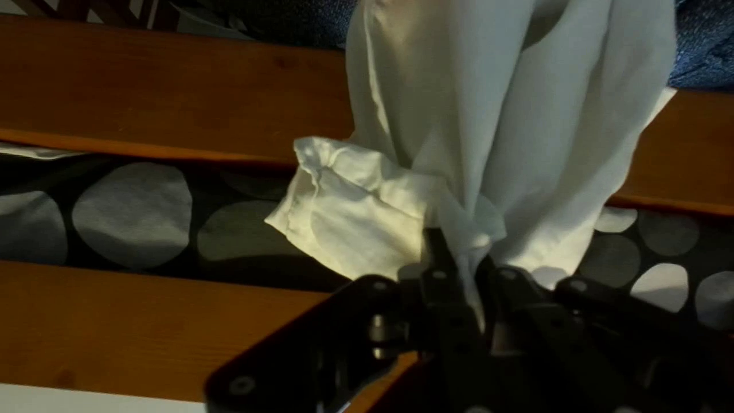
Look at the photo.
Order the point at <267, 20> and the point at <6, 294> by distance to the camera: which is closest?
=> The point at <6, 294>.
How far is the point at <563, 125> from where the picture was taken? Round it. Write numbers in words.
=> Eighteen centimetres.
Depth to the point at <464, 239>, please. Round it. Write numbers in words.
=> Fifteen centimetres.
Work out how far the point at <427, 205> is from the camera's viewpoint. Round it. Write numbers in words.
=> Eighteen centimetres.
